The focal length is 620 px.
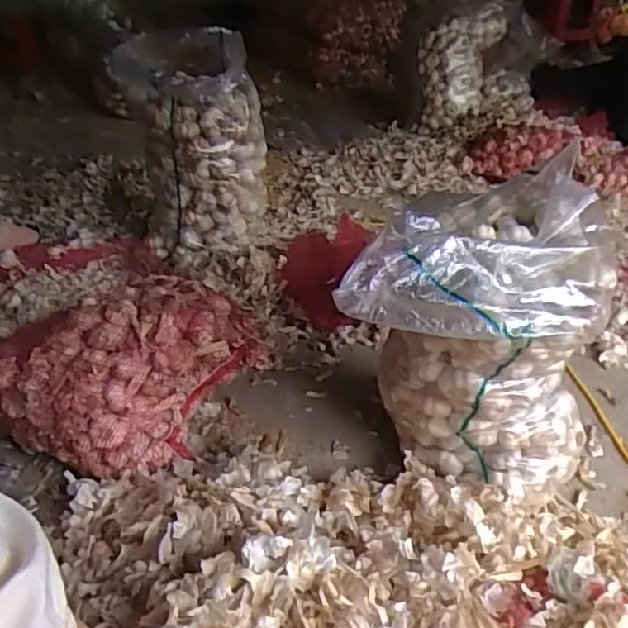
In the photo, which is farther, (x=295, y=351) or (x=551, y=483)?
(x=295, y=351)

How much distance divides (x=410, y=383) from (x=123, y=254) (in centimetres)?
85.3

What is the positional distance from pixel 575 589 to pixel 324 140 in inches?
65.95

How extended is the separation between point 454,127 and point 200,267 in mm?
1175

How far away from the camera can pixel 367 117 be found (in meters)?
2.445

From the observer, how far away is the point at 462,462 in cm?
96.1

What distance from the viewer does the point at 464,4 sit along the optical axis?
6.792ft

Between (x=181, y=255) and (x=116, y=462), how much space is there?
60.6 centimetres

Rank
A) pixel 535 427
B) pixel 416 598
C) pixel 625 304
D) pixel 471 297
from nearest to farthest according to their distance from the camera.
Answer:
pixel 471 297 → pixel 416 598 → pixel 535 427 → pixel 625 304

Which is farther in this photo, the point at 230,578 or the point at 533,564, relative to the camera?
the point at 533,564

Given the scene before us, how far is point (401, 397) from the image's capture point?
3.082 feet

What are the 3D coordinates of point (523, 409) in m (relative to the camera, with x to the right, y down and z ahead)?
(0.296, 0.135, 0.879)

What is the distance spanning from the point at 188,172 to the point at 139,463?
649 millimetres

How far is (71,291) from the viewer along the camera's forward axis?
4.116 ft

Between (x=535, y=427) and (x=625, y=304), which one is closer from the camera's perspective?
(x=535, y=427)

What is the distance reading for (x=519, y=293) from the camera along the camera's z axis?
0.728 metres

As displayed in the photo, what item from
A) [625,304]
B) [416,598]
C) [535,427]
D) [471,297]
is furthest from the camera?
[625,304]

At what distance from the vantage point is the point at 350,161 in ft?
6.571

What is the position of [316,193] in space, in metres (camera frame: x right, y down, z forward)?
(0.008, -0.353, 1.821)

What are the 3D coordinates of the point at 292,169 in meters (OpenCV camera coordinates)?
(-0.066, -0.449, 1.931)

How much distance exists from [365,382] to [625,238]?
3.153ft

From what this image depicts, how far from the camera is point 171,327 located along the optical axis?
0.956 m

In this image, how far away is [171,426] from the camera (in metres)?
0.977
